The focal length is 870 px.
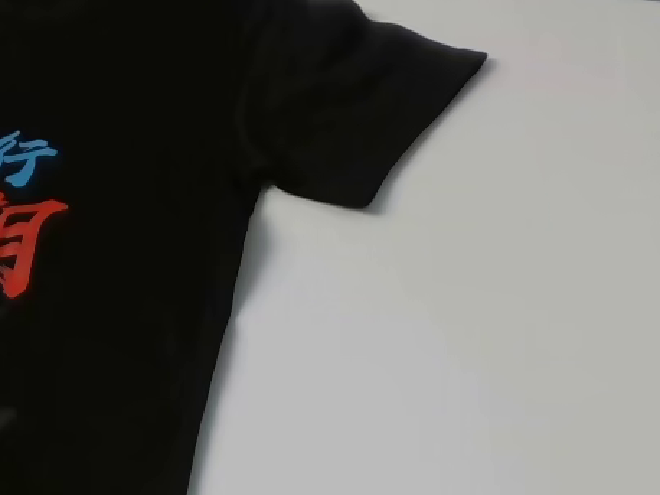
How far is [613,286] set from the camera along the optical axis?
46.3cm

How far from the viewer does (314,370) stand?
427 mm

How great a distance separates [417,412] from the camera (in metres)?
0.412

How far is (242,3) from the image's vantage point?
617mm

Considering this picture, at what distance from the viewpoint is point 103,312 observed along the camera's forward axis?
44.5 cm

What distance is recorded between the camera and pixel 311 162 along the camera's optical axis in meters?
0.520

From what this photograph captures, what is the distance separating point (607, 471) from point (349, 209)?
0.638 feet

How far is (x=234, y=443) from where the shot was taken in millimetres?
401

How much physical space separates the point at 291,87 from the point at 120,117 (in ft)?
0.362

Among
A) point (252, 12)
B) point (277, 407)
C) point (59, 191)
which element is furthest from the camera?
point (252, 12)

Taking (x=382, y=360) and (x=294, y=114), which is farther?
(x=294, y=114)

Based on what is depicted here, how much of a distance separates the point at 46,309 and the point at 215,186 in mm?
118

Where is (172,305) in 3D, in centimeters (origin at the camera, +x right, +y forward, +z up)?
(-8.1, 44.9, -3.0)

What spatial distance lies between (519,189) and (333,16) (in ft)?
0.631

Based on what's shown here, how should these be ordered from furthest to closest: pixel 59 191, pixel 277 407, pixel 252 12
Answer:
pixel 252 12, pixel 59 191, pixel 277 407

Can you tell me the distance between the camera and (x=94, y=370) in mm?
422

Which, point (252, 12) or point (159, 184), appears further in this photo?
point (252, 12)

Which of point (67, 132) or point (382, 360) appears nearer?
point (382, 360)

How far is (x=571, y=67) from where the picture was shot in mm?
589

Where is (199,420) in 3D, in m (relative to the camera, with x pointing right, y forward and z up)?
(-0.060, 0.407, -0.080)

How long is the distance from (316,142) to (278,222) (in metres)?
0.069

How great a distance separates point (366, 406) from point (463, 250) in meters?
0.112

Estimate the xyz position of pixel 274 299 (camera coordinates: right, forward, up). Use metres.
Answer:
(-0.029, 0.454, -0.027)
